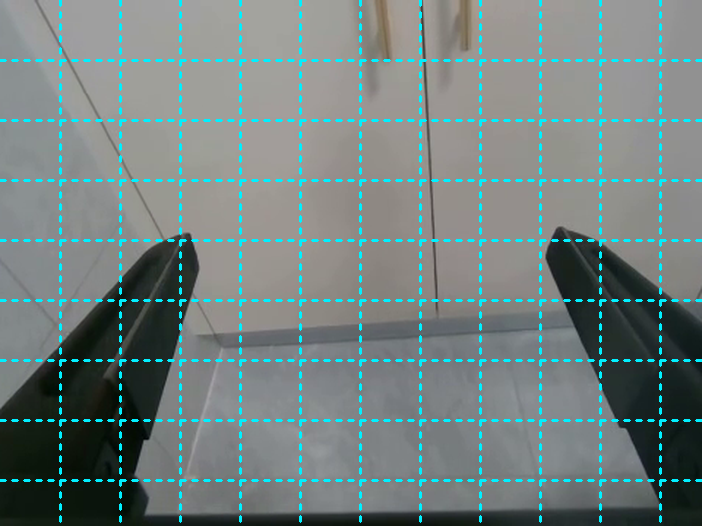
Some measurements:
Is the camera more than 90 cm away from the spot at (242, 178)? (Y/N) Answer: N
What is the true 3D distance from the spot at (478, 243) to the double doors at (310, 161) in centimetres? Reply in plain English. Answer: It comes to 27.7 cm.
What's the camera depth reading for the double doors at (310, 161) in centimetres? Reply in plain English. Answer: 61.1 cm.
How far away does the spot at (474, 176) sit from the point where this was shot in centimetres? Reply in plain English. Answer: Approximately 62.2 cm.
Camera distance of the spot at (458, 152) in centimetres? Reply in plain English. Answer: About 60.0 cm from the camera.
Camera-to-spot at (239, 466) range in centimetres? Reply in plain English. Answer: Roughly 78.2 cm.
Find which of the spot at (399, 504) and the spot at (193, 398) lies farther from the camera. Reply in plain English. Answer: The spot at (193, 398) sits farther back.
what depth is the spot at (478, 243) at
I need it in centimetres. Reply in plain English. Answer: Its depth is about 70.0 cm.
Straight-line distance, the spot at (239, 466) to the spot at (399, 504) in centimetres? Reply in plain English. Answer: Around 27.6 cm.
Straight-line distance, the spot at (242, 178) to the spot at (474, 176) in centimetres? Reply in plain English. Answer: Roughly 30.9 cm in a straight line.
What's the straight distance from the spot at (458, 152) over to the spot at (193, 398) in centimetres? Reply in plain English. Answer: They're about 61.1 cm apart.
